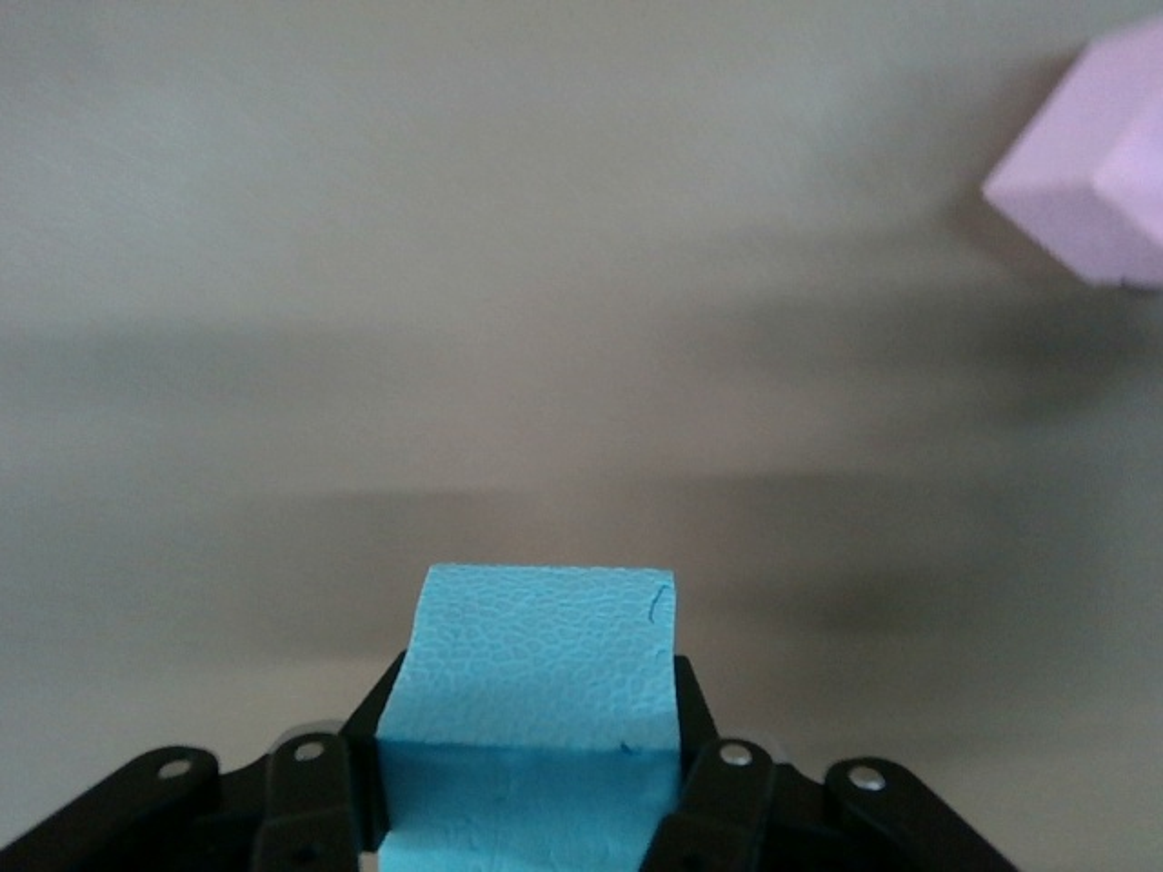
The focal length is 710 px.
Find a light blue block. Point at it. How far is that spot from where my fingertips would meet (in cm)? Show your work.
Where the fingertips would meet: pixel (542, 710), depth ≈ 16.4 cm
Light blue block: pixel (531, 718), depth ≈ 12.3 cm
Forward = object depth − fingertip depth = 12.3 − 16.4 = -4.1 cm
Right of the fingertips ≈ 0.1 cm
Down from the fingertips ≈ -1.4 cm
Distance = √(forward² + right² + down²) = √((-4.1)² + 0.1² + (-1.4)²) = 4.3 cm
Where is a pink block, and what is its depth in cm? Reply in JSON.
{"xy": [1076, 182], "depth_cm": 21.8}
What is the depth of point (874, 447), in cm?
29.4
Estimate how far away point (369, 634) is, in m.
0.313
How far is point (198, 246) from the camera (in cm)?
26.6
